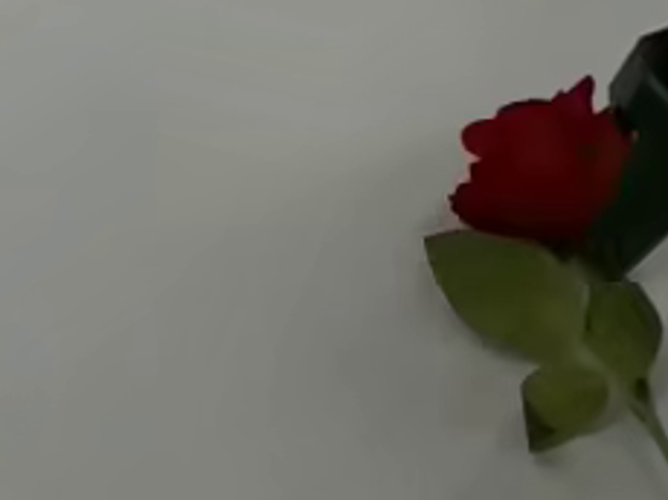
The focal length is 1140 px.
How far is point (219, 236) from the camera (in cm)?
45.7
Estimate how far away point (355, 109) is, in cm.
51.0
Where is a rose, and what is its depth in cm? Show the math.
Pixel: (547, 164)
Edges: (524, 238), (556, 93)
Size in pixels = sqrt((556 - 524)^2 + (238 - 93)^2) = 148 px
Real size: about 5.7 cm
Depth = focal length * real size / size in pixels = 1140 * 5.7 / 148 = 43.9 cm
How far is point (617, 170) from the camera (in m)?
0.42
